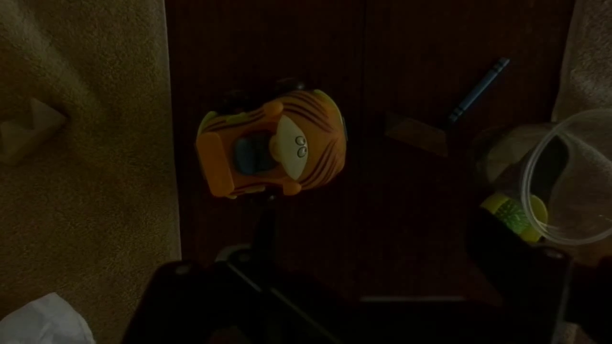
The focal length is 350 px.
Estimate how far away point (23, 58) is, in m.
0.265
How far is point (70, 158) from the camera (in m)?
0.291
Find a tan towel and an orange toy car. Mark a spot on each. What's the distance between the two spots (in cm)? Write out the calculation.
Tan towel: pixel (90, 208), depth ≈ 30.3 cm
Orange toy car: pixel (273, 146), depth ≈ 26.1 cm
Offset in the image plane ≈ 17.0 cm
Depth offset = 30.3 - 26.1 = 4.2 cm
Total distance = √(offset in the image plane² + depth offset²) = √(17.0² + 4.2²) = 17.5 cm
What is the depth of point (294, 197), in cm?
33.3
